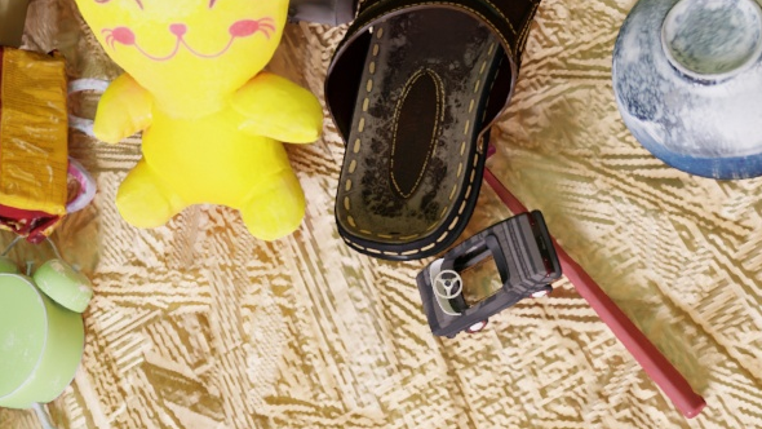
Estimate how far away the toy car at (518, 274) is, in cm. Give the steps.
Opposite edges: (423, 309), (553, 241)
Actual size ≈ 7.4 cm
Size in pixels = sqrt((553 - 423)^2 + (309 - 241)^2) = 147 px
Focal length ≈ 1190 px
Distance = focal length * actual size / size in pixels = 1190 * 7.4 / 147 = 59.9 cm
